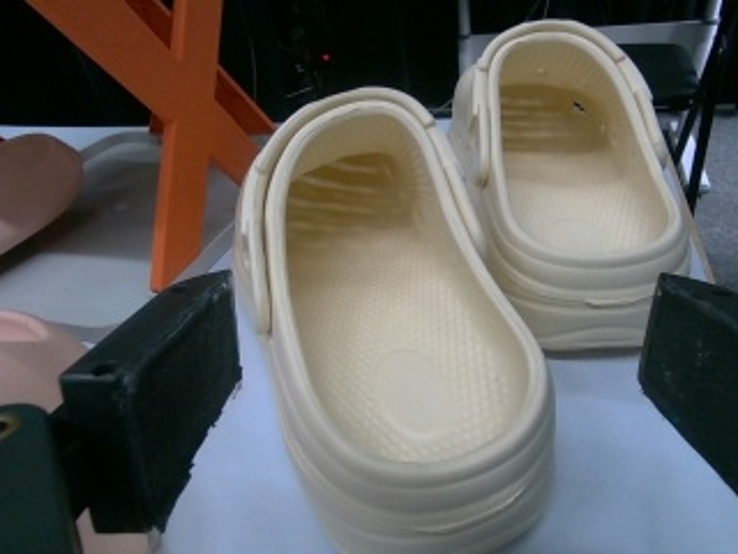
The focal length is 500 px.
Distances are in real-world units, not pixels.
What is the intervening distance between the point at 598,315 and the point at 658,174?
0.08m

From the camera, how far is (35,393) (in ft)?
0.56

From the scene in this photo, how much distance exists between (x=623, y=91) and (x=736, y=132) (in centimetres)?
190.4

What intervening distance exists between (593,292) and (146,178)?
0.38 meters

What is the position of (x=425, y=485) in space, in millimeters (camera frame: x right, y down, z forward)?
(14, 52, 125)

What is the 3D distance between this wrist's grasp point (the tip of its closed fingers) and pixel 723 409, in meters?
0.06

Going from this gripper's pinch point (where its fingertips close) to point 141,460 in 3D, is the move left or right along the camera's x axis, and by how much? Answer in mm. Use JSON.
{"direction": "left", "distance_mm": 43}

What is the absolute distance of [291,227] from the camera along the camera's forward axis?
0.28 metres

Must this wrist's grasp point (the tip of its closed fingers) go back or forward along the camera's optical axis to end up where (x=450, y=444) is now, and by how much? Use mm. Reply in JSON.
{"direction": "forward", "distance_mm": 39}

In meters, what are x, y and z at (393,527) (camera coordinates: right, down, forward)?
(0.007, 0.066, 0.132)

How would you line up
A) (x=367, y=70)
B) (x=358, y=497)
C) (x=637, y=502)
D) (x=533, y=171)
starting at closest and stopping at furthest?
(x=358, y=497) → (x=637, y=502) → (x=533, y=171) → (x=367, y=70)

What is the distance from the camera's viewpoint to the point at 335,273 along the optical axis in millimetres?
242

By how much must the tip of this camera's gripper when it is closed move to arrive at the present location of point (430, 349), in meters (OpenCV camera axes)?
(0.009, 0.020, 0.072)

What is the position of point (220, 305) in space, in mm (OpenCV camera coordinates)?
(-26, 5, 90)

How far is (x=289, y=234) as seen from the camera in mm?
278

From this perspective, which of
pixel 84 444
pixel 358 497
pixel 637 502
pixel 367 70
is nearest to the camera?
pixel 84 444

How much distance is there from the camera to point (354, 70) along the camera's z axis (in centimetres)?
195.7

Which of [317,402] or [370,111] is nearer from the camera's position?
[317,402]

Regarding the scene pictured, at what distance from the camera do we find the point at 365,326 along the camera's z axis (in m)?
0.20

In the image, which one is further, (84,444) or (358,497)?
(358,497)

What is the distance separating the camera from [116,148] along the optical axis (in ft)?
1.67

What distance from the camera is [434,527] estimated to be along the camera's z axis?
12.9 cm

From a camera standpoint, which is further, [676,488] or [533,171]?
[533,171]

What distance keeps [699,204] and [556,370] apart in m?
1.48

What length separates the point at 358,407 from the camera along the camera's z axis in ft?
0.56

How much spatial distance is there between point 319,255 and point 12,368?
13.6cm

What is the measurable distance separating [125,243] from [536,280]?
0.905 feet
